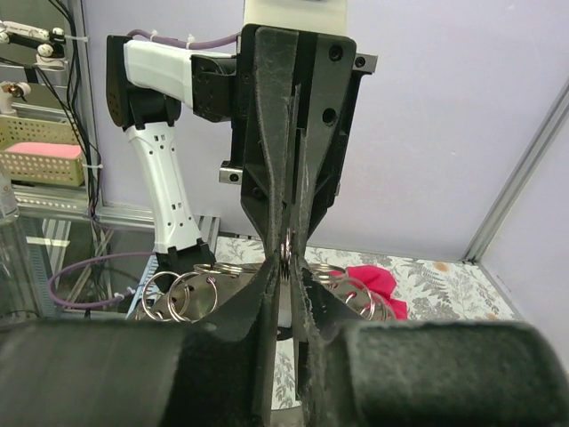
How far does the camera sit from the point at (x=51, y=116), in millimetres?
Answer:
1172 millimetres.
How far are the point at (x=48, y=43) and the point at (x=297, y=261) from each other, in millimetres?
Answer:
1897 millimetres.
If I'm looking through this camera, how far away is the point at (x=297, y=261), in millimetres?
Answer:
151 millimetres.
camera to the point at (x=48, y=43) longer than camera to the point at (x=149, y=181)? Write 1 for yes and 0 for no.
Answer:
1
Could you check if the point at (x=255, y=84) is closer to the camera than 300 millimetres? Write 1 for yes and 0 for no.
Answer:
1
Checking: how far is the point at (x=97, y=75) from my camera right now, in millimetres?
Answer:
684 millimetres.
